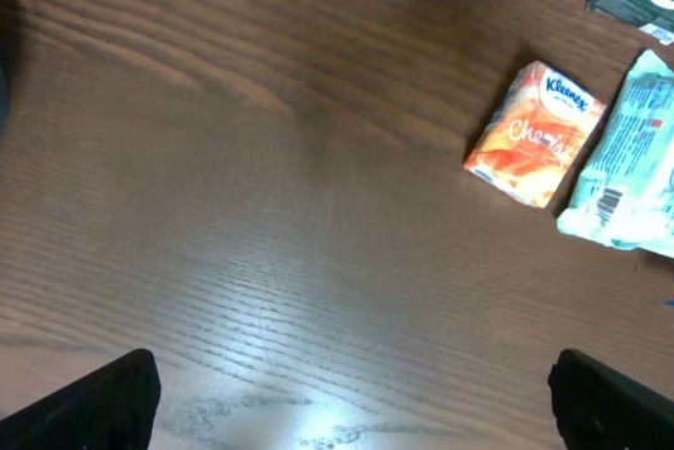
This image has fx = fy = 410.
Q1. The orange Kleenex pack is on the left or the right of the end effector?
A1. Right.

Q2. With depth held fixed, what translation aligns the gripper with the green packet located at [667, 25]? Roughly is fine. Spell it out.
A2. Twenty centimetres to the right, seven centimetres up.

Q3. Up or down in the image to point at the orange Kleenex pack?
A3. Up.

